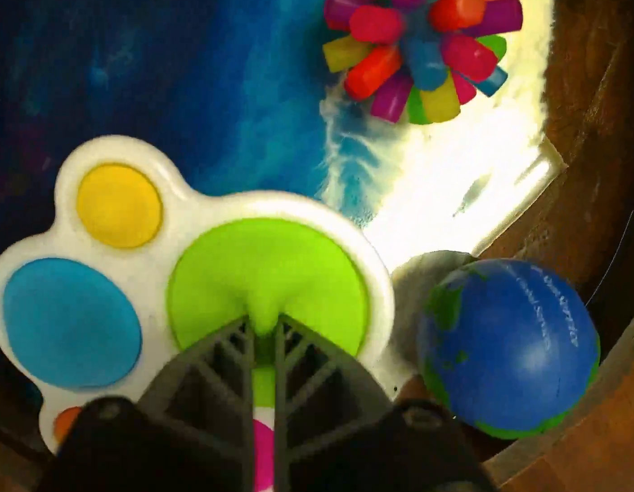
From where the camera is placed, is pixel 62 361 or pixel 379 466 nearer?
pixel 379 466

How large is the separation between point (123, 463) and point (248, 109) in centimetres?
16.1

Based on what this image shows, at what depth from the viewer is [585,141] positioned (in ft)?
0.672

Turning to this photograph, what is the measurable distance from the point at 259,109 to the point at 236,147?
0.021m

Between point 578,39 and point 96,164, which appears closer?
point 96,164

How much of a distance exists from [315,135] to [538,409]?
13.6cm

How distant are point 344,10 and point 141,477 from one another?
14.8 cm

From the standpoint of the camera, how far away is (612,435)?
0.737 feet

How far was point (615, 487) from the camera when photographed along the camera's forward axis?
0.226m

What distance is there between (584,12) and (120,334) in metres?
0.252

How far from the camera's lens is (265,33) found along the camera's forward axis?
193 millimetres

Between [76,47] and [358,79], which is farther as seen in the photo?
[76,47]

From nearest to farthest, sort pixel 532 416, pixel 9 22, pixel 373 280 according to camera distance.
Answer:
pixel 373 280 < pixel 532 416 < pixel 9 22

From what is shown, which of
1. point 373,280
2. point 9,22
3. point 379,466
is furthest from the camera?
point 9,22

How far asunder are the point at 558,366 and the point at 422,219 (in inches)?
3.28

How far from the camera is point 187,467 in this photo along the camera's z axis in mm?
66

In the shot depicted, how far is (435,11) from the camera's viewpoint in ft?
0.449

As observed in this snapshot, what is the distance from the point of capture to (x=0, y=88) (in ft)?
0.611

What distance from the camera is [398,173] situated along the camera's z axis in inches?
7.83

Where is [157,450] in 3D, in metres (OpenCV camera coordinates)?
(-0.025, 0.034, 0.068)

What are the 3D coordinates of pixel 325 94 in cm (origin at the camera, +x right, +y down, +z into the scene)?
(0.5, -6.9, 19.6)

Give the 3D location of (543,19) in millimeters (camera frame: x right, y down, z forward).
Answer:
(112, -108, 201)

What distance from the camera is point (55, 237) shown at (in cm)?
11.4
